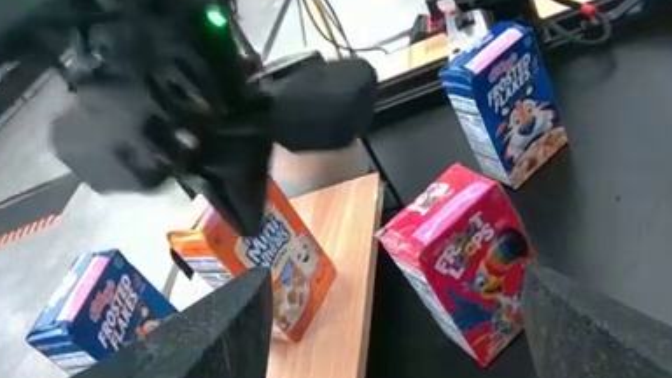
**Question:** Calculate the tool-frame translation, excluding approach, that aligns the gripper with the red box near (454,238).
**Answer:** Right by 0.052 m, down by 0.086 m

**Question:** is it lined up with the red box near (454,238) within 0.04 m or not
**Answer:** No

